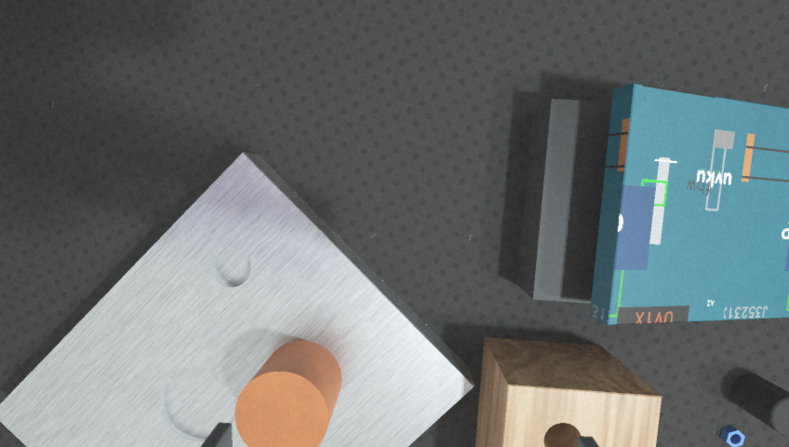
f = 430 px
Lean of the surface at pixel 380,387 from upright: 90 deg
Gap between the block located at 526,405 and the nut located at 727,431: 76 mm
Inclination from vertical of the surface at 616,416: 90 deg
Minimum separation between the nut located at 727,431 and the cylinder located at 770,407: 13 mm
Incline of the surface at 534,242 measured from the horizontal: 89 deg
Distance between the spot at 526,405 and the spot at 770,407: 143 mm
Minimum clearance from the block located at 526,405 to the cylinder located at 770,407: 78 mm
